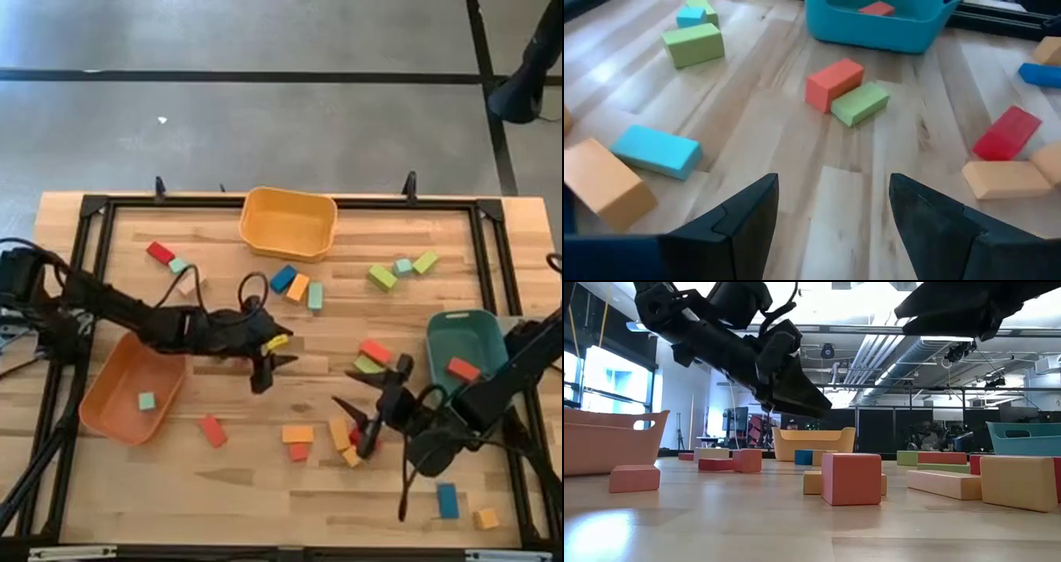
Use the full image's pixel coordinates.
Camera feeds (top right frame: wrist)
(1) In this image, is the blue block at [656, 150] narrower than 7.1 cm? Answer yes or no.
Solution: Yes
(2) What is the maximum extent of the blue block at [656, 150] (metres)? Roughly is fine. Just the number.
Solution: 0.06
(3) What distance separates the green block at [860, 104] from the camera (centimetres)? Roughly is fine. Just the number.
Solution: 25
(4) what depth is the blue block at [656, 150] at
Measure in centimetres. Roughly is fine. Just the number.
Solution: 19
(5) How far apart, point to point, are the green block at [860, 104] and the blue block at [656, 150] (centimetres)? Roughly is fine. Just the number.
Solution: 18
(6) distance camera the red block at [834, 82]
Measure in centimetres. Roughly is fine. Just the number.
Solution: 25
